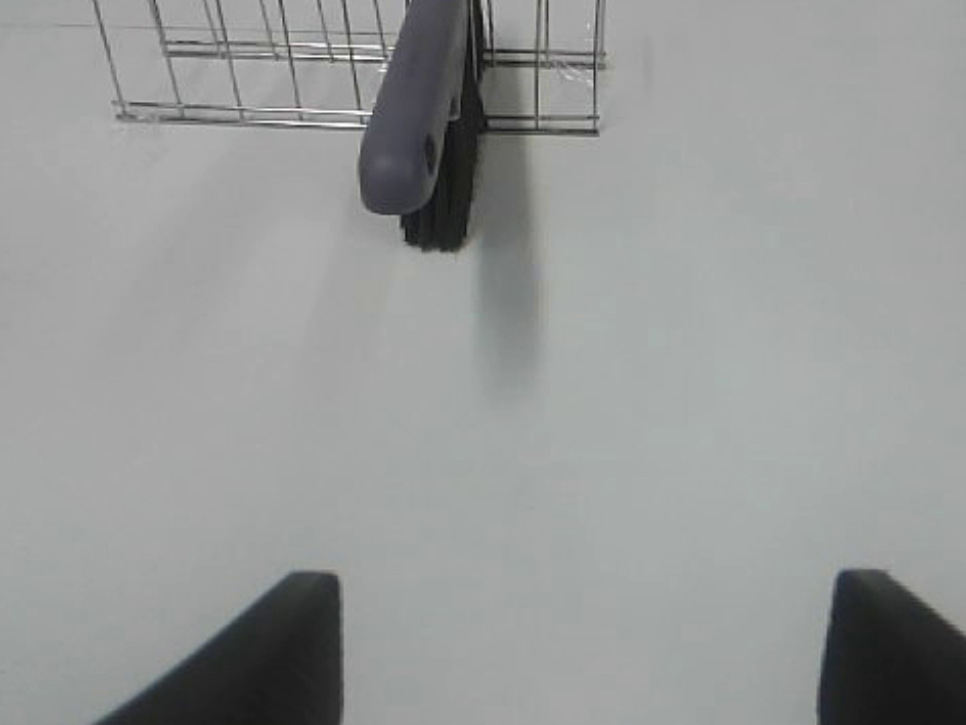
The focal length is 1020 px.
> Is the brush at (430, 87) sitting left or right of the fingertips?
left
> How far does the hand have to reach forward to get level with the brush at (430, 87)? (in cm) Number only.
35.2
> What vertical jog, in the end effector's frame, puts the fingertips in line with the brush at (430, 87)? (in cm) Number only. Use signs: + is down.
-3.2
